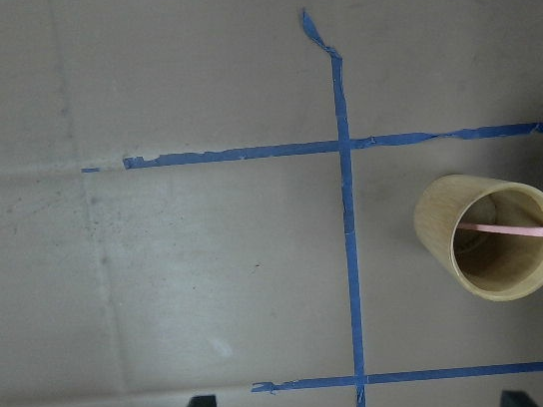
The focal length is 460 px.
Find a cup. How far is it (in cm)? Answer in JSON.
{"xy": [497, 266], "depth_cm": 37.9}
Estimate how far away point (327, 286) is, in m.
0.458
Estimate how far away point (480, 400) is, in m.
0.482
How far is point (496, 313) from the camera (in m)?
0.464
